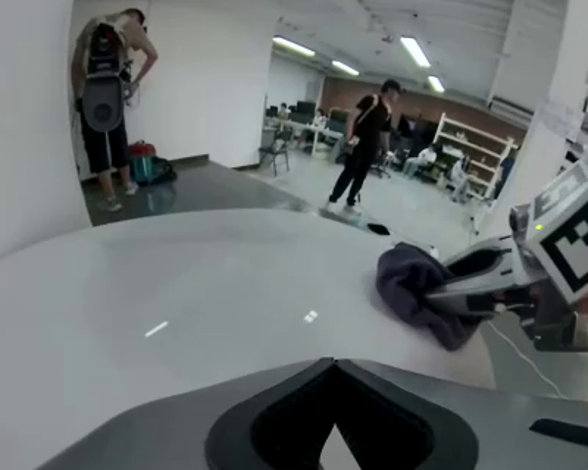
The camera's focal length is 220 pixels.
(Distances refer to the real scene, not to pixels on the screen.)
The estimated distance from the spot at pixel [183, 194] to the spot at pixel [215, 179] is 0.6 m.
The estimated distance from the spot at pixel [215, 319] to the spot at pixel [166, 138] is 3.2 m.
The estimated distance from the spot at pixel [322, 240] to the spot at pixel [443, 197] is 4.8 m.
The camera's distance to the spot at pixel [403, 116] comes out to 4.7 m.
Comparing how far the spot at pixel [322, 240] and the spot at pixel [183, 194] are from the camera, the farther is the spot at pixel [183, 194].
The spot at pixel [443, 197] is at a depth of 4.0 m.
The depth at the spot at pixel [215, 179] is 2.8 m.
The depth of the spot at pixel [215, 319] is 0.2 m.
